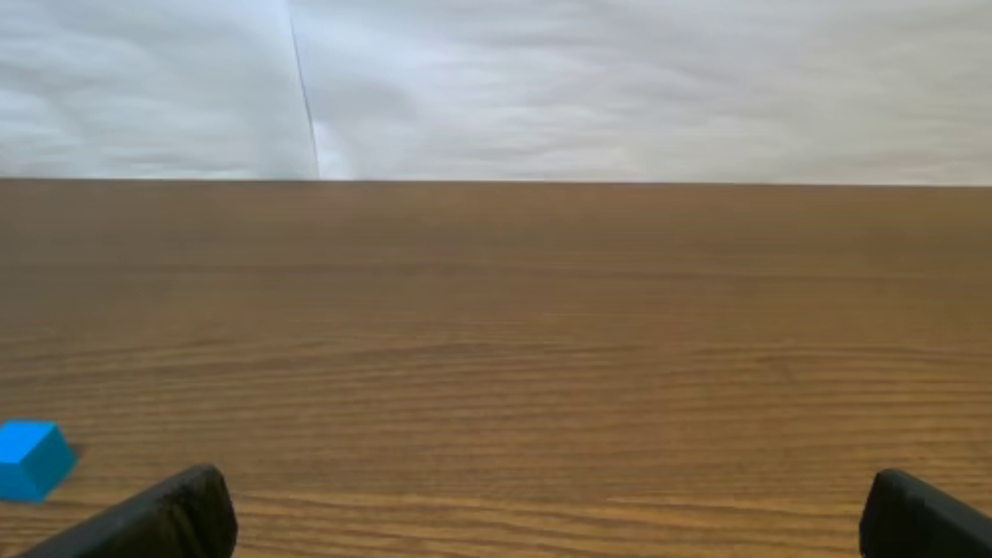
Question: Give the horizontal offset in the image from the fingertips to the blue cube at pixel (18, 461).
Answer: 24.5 cm left

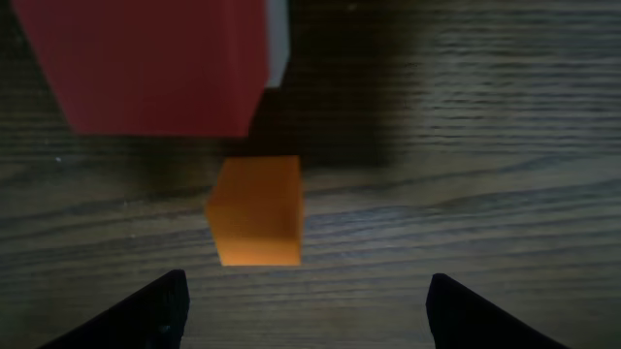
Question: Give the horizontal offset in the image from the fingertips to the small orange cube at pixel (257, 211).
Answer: 1.4 cm left

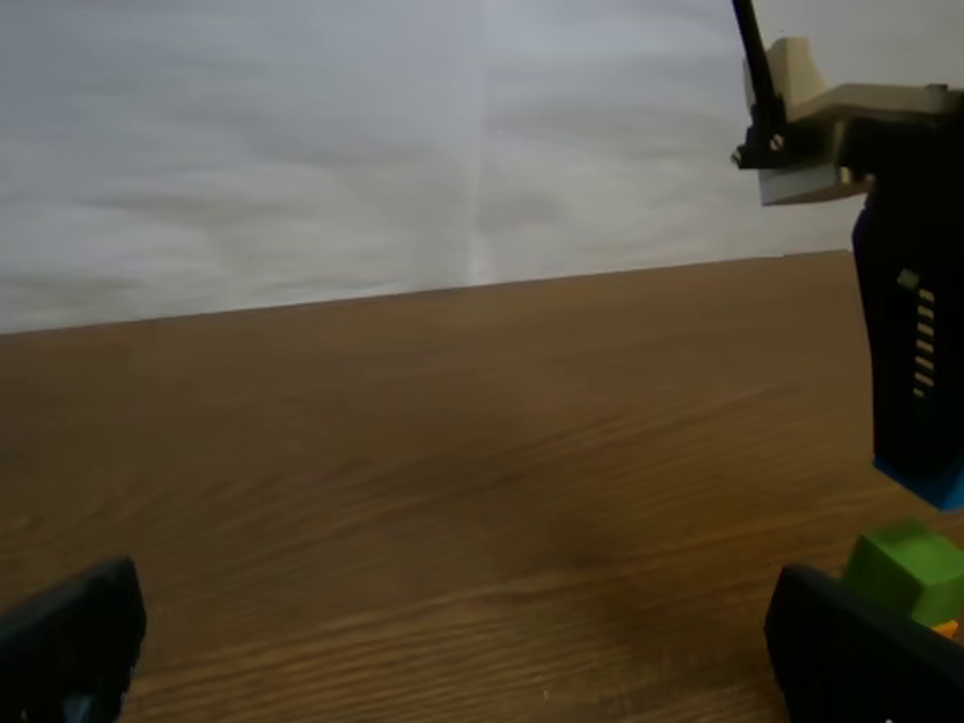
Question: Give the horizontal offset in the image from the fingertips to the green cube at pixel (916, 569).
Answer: 14.3 cm right

